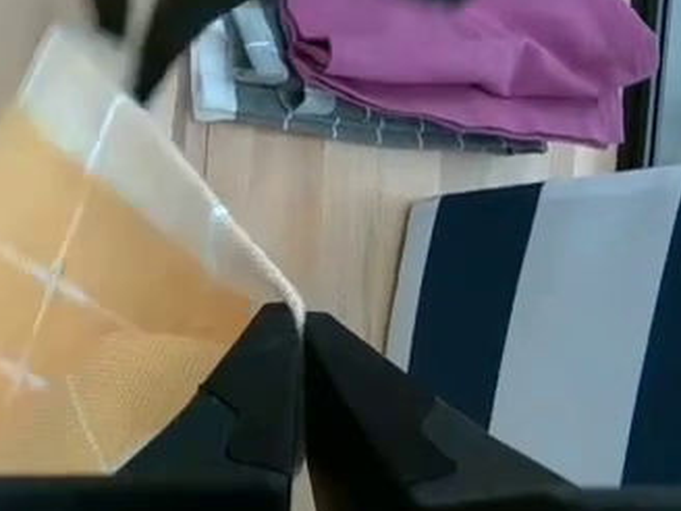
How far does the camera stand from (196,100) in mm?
296

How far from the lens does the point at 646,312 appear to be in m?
0.254

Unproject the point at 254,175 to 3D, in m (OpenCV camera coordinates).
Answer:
(-0.042, -0.039, 0.318)

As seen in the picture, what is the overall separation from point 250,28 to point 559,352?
0.620ft

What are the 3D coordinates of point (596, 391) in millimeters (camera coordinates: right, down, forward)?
(91, 49, 261)

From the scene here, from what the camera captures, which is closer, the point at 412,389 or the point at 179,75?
the point at 412,389

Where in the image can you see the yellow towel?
(67, 341)

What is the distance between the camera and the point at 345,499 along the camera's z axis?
80mm

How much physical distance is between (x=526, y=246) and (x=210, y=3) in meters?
0.181

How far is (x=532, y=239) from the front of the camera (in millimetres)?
306

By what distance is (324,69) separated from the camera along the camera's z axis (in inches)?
12.14

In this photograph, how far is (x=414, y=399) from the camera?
76 millimetres

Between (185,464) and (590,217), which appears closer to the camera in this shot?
(185,464)

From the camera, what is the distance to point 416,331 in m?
0.351

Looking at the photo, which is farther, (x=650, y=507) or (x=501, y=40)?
(x=501, y=40)

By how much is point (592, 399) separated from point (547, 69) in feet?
0.658

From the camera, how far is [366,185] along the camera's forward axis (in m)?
0.363

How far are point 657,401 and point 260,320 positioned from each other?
0.188m
